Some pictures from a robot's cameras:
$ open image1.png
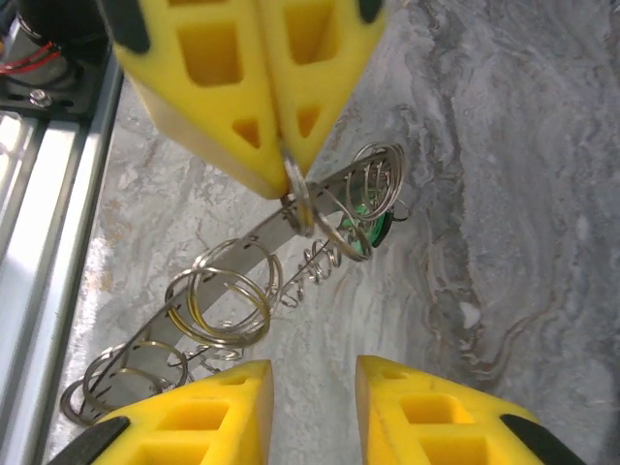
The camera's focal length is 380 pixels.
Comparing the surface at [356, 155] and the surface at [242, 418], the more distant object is the surface at [356, 155].
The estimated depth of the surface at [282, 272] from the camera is twenty-eight centimetres.
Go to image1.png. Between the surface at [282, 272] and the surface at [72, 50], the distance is twenty-six centimetres.
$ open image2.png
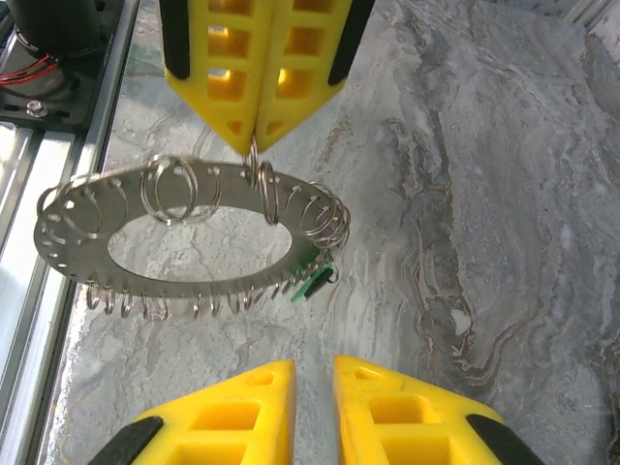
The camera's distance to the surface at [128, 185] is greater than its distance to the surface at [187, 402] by five centimetres.
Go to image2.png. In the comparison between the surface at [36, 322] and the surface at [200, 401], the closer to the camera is the surface at [200, 401].
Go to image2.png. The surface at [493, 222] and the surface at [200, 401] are thirty-seven centimetres apart.
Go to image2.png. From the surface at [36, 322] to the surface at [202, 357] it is eleven centimetres.
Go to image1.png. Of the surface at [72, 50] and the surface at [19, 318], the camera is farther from the surface at [72, 50].
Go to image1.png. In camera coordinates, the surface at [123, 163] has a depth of thirty centimetres.
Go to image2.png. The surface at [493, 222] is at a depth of thirty-eight centimetres.
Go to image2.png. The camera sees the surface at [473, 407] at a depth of seven centimetres.
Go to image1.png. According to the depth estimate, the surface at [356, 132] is thirty-seven centimetres from the camera.
